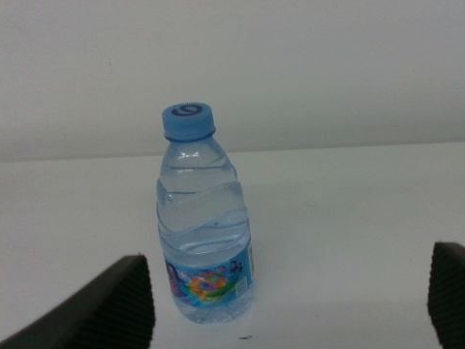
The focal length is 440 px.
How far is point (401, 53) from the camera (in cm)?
58.8
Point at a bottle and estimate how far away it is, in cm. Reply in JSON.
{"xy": [204, 237], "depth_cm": 29.2}
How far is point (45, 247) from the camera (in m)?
0.42
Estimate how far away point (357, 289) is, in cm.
35.7
